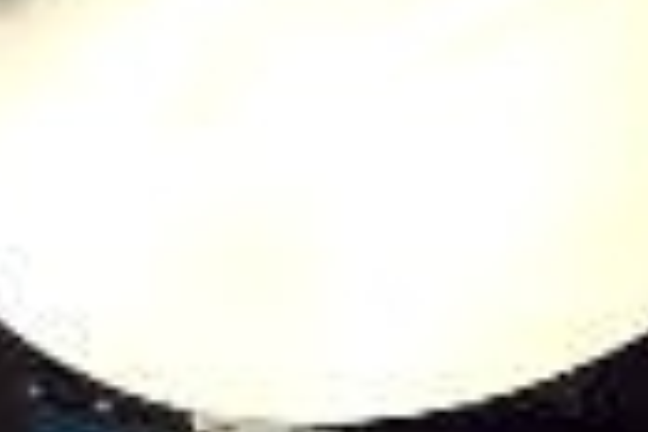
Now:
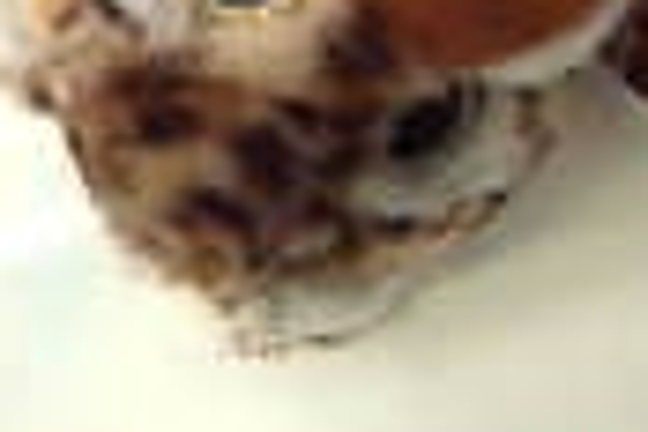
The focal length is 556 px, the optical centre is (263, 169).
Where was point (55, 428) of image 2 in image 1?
[517, 49]
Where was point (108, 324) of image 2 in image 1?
out of view
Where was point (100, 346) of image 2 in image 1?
out of view
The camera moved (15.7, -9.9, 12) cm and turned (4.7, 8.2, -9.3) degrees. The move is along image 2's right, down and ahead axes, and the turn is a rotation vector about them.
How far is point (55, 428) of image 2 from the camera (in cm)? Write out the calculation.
Match in image 1: (517, 49)
Lens distortion: too large to triangulate
Depth ≈ 15.6 cm
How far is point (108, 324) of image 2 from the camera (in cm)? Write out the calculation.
Match in image 1: out of view, so can't triangulate
Depth ≈ 15.1 cm
